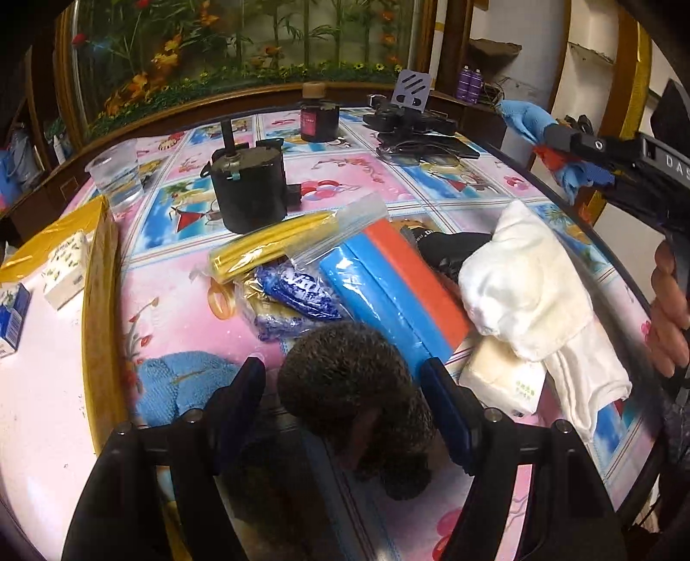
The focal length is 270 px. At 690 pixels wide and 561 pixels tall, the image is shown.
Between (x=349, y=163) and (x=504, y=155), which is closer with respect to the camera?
(x=349, y=163)

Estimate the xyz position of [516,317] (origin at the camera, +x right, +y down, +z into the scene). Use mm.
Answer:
(87, 14, 113)

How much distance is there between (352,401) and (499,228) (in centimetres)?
12.6

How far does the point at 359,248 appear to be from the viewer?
13.7 cm

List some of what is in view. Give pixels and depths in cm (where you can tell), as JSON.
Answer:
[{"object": "blue knit cloth", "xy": [173, 384], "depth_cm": 10.3}, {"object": "white towel", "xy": [531, 294], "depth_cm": 11.2}, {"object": "tissue pack", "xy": [500, 380], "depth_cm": 11.9}, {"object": "plastic cup", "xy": [117, 177]}, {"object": "yellow-rimmed tray", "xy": [99, 276]}, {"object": "yellow roll", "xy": [272, 246], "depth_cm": 15.4}]

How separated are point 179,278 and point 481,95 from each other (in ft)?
5.680

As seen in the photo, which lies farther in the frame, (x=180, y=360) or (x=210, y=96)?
(x=210, y=96)

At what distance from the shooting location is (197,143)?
1.247 feet

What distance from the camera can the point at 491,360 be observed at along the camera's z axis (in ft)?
0.407

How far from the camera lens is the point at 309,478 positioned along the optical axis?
4.00 inches

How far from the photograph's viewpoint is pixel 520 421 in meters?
0.120

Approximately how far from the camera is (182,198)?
0.248 metres

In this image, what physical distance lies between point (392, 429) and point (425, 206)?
220mm

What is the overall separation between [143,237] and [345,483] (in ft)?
0.878

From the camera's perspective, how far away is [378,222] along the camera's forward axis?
0.500 feet

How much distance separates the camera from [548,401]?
12.5cm

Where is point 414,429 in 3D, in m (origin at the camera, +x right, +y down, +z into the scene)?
(0.028, 0.056, 0.094)

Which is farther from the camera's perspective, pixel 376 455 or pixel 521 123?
pixel 521 123
